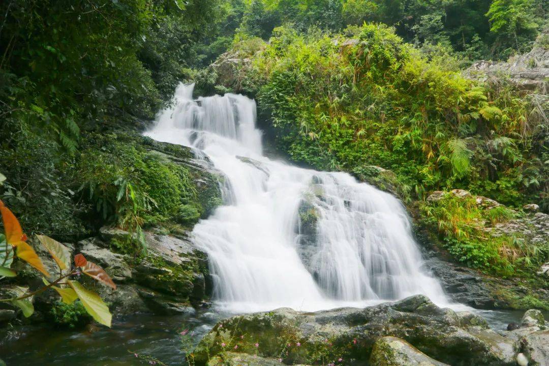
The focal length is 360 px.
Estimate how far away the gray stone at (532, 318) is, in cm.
503.9
